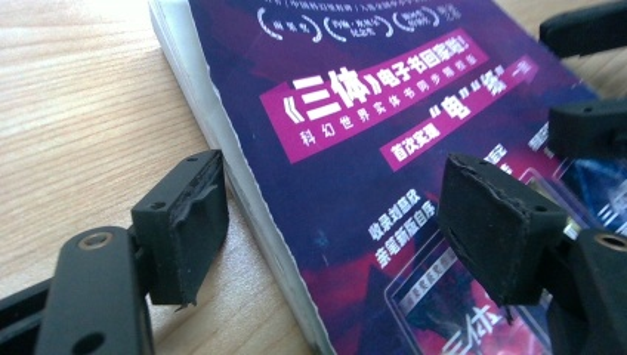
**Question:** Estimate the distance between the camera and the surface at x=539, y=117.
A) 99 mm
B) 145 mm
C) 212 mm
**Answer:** B

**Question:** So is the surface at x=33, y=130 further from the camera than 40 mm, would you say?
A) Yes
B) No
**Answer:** A

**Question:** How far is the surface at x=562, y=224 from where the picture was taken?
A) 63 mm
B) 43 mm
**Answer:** A

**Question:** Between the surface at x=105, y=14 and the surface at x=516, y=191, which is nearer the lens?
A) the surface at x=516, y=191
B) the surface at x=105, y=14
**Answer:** A

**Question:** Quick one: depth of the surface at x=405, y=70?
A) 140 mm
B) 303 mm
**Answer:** A

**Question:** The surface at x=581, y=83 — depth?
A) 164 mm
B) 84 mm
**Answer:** A

